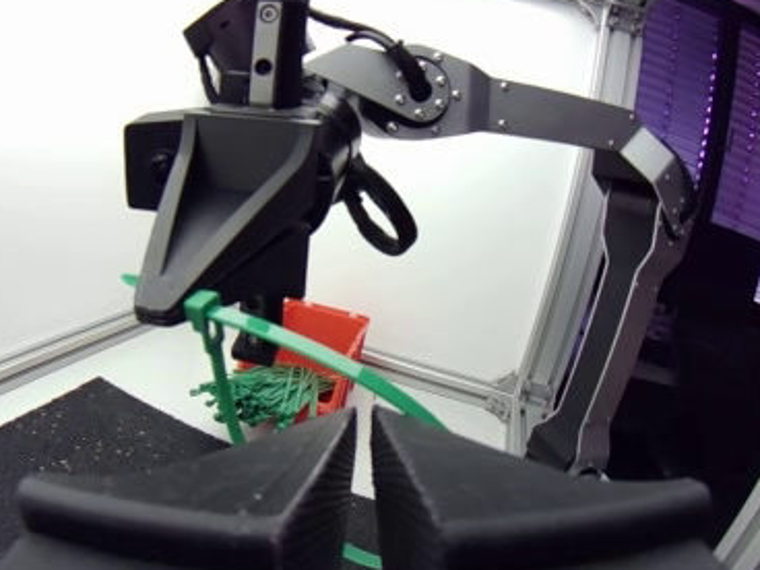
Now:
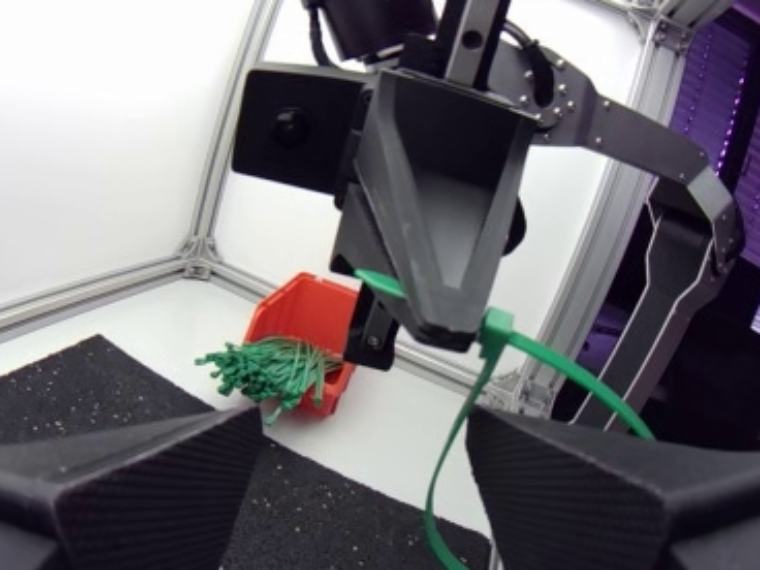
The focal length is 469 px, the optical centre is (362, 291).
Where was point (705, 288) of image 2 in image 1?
[664, 253]
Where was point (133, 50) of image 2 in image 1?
[105, 102]
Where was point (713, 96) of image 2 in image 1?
[689, 75]
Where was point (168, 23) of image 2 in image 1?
[136, 72]
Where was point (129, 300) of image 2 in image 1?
[127, 343]
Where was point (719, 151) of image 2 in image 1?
[702, 130]
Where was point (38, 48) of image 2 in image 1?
[13, 108]
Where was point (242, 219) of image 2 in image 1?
hidden
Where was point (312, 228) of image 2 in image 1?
hidden
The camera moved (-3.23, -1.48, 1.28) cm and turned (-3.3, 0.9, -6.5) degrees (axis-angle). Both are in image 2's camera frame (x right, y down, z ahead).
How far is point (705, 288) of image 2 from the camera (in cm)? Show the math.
Same point in image 1: (664, 253)
Lens distortion: too large to triangulate
Estimated depth ≈ 31.1 cm
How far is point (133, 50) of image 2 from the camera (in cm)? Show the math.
Same point in image 1: (105, 102)
Lens distortion: too large to triangulate
Estimated depth ≈ 58.5 cm
